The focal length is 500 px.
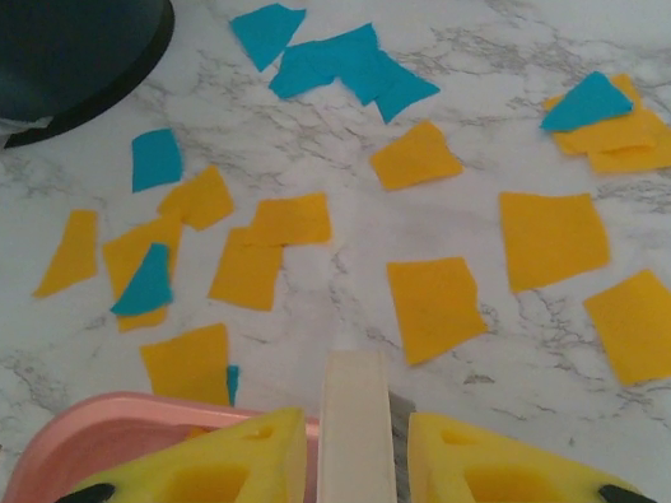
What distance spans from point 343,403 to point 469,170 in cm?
24.6

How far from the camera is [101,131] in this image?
15.81 inches

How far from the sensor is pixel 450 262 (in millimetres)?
283

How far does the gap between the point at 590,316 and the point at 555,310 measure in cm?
1.7

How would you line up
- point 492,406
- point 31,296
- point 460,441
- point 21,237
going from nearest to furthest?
point 460,441
point 492,406
point 31,296
point 21,237

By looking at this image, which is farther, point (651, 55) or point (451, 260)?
point (651, 55)

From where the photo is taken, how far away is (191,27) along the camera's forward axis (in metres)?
0.455

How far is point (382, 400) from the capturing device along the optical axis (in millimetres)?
95

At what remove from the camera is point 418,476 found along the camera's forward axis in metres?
0.083

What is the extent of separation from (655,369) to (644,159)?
0.424ft

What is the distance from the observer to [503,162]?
31.1 centimetres

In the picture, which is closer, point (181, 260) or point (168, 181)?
point (181, 260)

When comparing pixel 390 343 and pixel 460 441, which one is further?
pixel 390 343

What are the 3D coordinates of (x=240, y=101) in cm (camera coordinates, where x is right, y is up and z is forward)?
(-7.4, 11.7, 38.9)

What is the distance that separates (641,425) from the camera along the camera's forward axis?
22.1 centimetres

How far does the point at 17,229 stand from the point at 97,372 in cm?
14.4

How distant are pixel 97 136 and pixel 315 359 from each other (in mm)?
266

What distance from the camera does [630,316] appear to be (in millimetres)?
247

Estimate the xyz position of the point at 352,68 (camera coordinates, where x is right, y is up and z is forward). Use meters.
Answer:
(0.013, 0.142, 0.383)

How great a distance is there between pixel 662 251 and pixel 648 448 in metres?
0.105

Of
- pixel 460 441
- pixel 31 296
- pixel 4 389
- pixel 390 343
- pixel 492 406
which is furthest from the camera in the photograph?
pixel 31 296

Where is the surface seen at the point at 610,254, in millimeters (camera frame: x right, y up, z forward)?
(150, -1, 266)

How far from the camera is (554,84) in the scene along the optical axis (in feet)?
1.103
